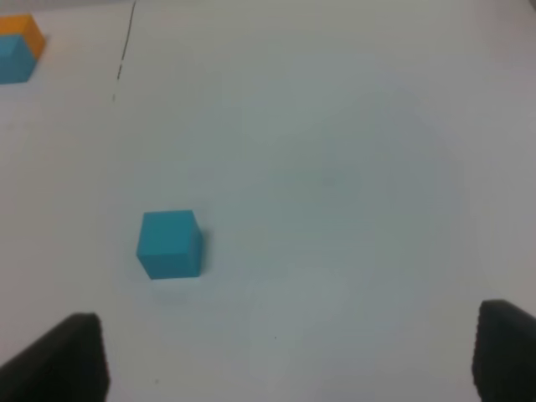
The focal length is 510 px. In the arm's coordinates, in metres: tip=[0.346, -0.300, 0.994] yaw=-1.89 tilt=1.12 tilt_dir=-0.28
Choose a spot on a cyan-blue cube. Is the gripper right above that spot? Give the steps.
Cyan-blue cube: at (170, 244)
Spot straight below the gripper: below the picture
Error right in the picture ≈ -0.088 m
Error up in the picture ≈ 0.180 m
Picture right, in the arm's axes = (cos(yaw), sin(yaw)) = (cos(-1.89), sin(-1.89)) = (-0.314, -0.949)
Picture up, in the arm's axes = (-sin(yaw), cos(yaw)) = (0.949, -0.314)
Move = error right · picture right + error up · picture up = -0.088 · (-0.314, -0.949) + 0.180 · (0.949, -0.314) = (0.198, 0.027) m
New position = tip + move = (0.346, -0.300) + (0.198, 0.027) = (0.544, -0.273) m
Length of the move = √(0.198² + 0.027²) = 0.200 m
Lined up (within 0.02 m)? 0.200 ≥ 0.02, so no
